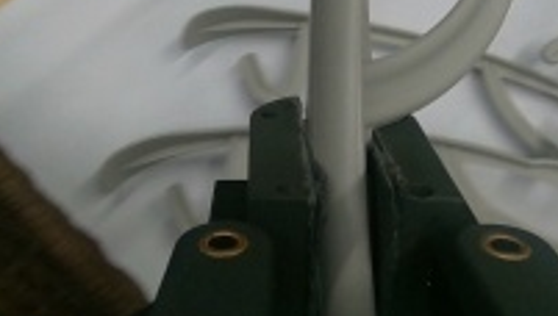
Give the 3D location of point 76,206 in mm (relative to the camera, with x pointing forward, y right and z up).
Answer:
(313, -105, -25)

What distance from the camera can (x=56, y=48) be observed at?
35.2 cm

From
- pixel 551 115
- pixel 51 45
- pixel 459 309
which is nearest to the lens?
pixel 459 309

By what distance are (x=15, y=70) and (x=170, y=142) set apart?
11.1 cm

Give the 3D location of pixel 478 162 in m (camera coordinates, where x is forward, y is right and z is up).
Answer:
(0.313, 0.103, -0.002)

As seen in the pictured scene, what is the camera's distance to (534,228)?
0.995ft

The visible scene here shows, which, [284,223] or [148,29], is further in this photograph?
[148,29]

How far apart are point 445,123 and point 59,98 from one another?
0.216 meters

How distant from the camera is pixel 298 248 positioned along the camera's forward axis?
81 millimetres

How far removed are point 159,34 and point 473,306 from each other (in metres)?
0.316

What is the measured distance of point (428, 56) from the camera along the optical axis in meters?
0.109

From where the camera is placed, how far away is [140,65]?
1.136ft

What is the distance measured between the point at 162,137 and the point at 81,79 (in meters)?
0.068

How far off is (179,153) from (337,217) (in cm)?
24.0

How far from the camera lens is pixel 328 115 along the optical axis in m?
0.094

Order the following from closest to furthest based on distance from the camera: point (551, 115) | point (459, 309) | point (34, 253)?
1. point (459, 309)
2. point (34, 253)
3. point (551, 115)

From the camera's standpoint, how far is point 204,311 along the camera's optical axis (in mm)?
63

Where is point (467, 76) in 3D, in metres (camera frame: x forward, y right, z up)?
(0.338, 0.106, 0.047)

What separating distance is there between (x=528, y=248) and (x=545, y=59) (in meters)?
0.303

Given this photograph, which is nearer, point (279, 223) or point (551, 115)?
point (279, 223)

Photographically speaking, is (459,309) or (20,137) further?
(20,137)

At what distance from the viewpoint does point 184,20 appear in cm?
35.8

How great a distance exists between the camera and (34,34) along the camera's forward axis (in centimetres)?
35.7
